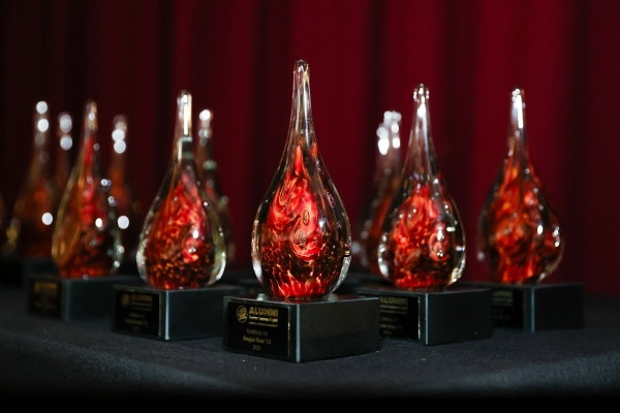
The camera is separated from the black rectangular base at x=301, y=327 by 94.1 centimeters.
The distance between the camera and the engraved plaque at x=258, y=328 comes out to 97.1 centimeters.
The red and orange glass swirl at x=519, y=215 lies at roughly 116.6 centimeters from the camera.
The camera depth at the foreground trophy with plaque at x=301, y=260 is 96.7 centimeters.
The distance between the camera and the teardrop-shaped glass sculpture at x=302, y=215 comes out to 97.0 centimeters.
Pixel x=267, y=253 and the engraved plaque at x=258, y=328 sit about 5.8 centimeters from each other.
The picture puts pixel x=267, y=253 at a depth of 97.8 centimeters.
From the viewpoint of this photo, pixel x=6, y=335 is 111.2 centimeters away.
